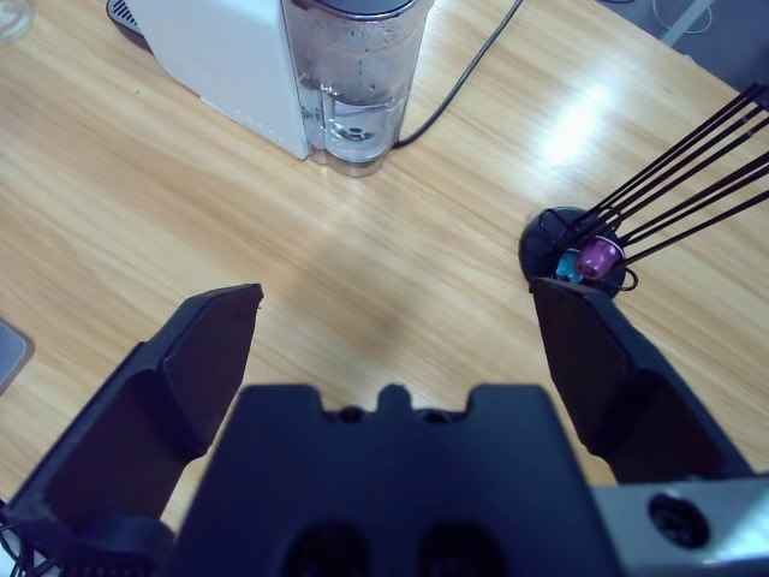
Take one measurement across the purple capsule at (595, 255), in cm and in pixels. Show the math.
Physical span ≈ 2.8 cm
Edge pixels: (585, 245), (609, 269)
Span in the image = sqrt((609 - 585)^2 + (269 - 245)^2) = 34 px
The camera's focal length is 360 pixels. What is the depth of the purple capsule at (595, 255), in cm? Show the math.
Distance from the camera = focal length * physical span / span in the image = 360 * 2.8 / 34 = 29.6 cm
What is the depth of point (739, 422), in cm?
34.8
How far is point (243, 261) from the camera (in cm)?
32.8
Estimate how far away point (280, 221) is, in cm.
34.1
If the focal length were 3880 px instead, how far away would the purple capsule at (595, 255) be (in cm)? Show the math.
Distance from the camera = focal length * physical span / span in the image = 3880 * 2.8 / 34 = 319.5 cm
